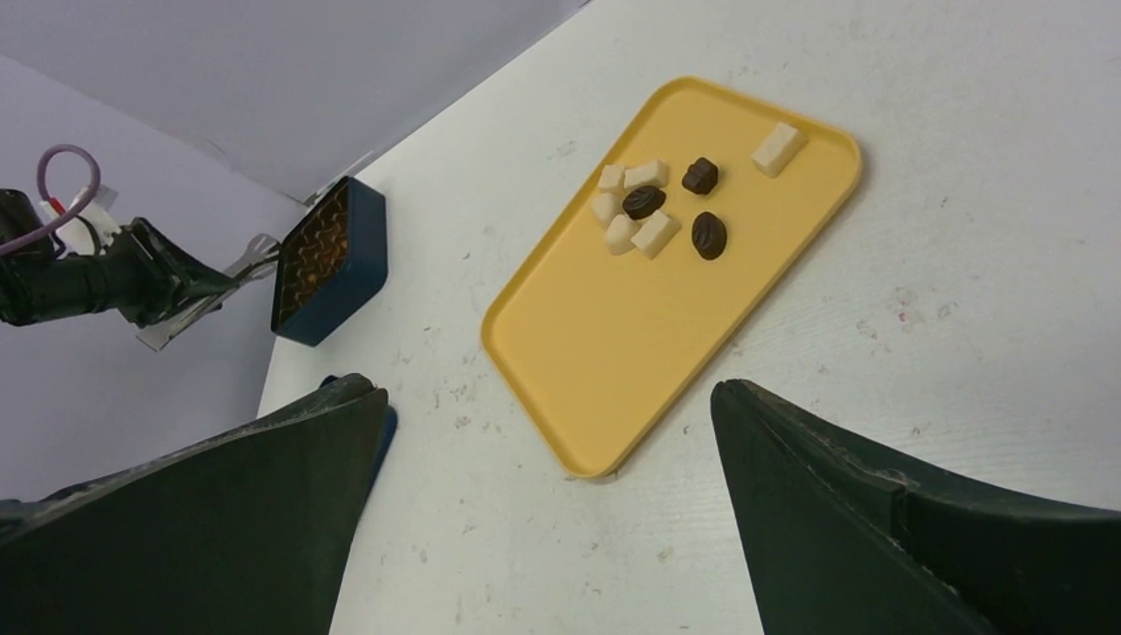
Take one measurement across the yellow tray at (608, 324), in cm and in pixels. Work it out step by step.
Actual size ≈ 30.9 cm
Opposite edges: (527, 410), (781, 109)
Size in pixels = √((781 - 527)² + (410 - 109)²) = 394 px
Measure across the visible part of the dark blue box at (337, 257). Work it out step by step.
Actual size ≈ 22.6 cm
Opposite edges: (272, 329), (385, 206)
Size in pixels = √((385 - 272)² + (329 - 206)²) = 167 px
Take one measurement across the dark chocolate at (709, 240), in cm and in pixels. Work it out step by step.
Actual size ≈ 3.5 cm
Opposite edges: (709, 212), (709, 259)
Size in pixels = 259 - 212 = 47 px
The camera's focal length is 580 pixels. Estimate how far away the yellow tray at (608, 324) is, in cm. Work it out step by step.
Depth = focal length × actual size / size in pixels = 580 × 30.9 / 394 = 45.5 cm
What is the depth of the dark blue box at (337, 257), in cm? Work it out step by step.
Depth = focal length × actual size / size in pixels = 580 × 22.6 / 167 = 78.5 cm
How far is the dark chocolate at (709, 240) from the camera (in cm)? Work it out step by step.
Depth = focal length × actual size / size in pixels = 580 × 3.5 / 47 = 43.2 cm
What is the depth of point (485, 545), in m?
0.469
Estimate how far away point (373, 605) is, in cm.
53.3
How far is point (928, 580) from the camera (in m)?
0.065
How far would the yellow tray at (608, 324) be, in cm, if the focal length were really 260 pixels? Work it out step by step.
Depth = focal length × actual size / size in pixels = 260 × 30.9 / 394 = 20.4 cm
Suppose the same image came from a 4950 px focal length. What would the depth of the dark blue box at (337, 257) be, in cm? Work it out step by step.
Depth = focal length × actual size / size in pixels = 4950 × 22.6 / 167 = 669.9 cm
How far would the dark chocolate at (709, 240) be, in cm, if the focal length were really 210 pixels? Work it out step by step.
Depth = focal length × actual size / size in pixels = 210 × 3.5 / 47 = 15.6 cm
